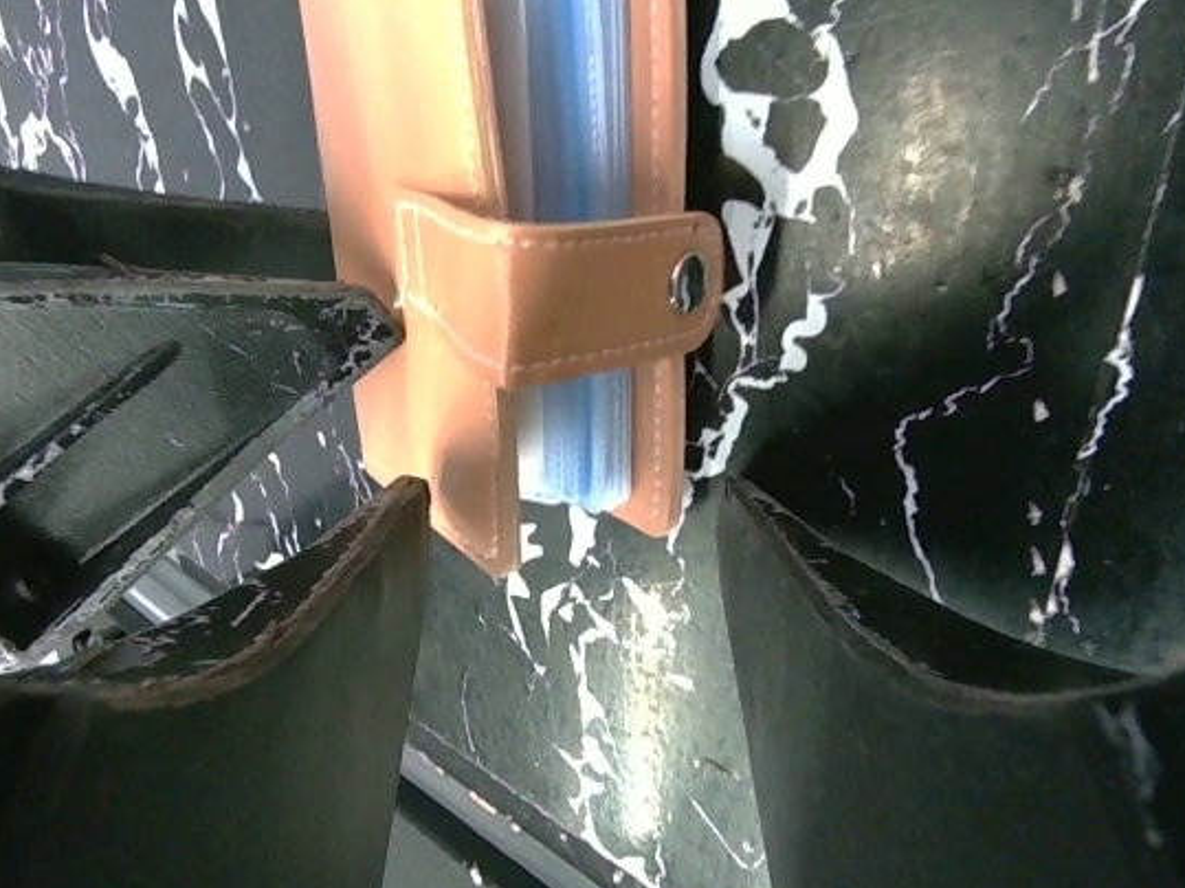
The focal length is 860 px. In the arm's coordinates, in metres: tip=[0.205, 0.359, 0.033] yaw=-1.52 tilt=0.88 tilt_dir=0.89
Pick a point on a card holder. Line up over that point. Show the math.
Card holder: at (513, 306)
Where the gripper would land: (576, 506)
Offset right in the picture ≈ 0.011 m, ignoring height (the point only appears left of the landing spot because of the viewpoint)
Offset up in the picture ≈ 0.040 m
Picture right, in the arm's axes = (cos(yaw), sin(yaw)) = (cos(-1.52), sin(-1.52)) = (0.051, -0.999)
Picture up, in the arm's axes = (-sin(yaw), cos(yaw)) = (0.999, 0.051)
Move = offset right × picture right + offset up × picture up = 0.011 × (0.051, -0.999) + 0.040 × (0.999, 0.051) = (0.041, -0.009) m
Target = tip + move = (0.205, 0.359) + (0.041, -0.009) = (0.246, 0.350) m
Length of the move = √(0.041² + (-0.009)²) = 0.042 m
Lined up before the move (within 0.02 m)? 0.042 ≥ 0.02, so no
